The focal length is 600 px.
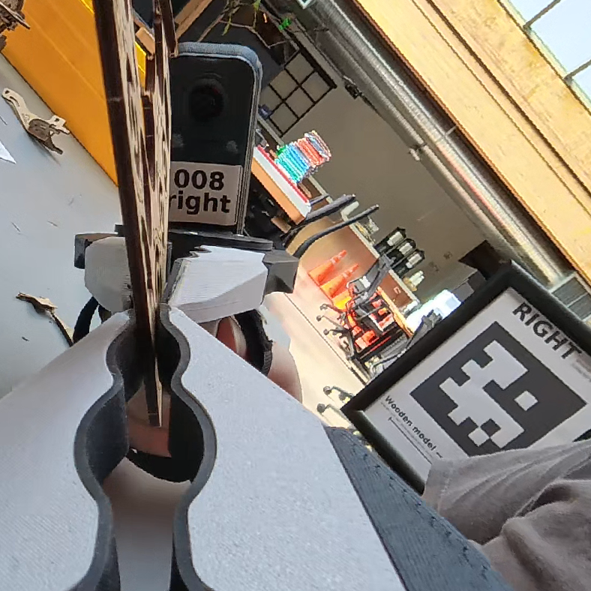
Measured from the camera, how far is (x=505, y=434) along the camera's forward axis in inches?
34.75

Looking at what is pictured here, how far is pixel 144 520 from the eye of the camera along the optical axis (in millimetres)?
271

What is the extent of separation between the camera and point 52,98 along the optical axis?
25.45 inches

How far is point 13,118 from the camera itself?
0.521 metres

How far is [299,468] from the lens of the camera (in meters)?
0.088

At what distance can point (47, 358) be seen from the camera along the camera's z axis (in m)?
0.297

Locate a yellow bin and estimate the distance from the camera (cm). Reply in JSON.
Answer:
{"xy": [58, 39], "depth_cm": 62.9}

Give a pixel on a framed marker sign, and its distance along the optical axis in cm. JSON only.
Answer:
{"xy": [487, 389], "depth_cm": 90.0}
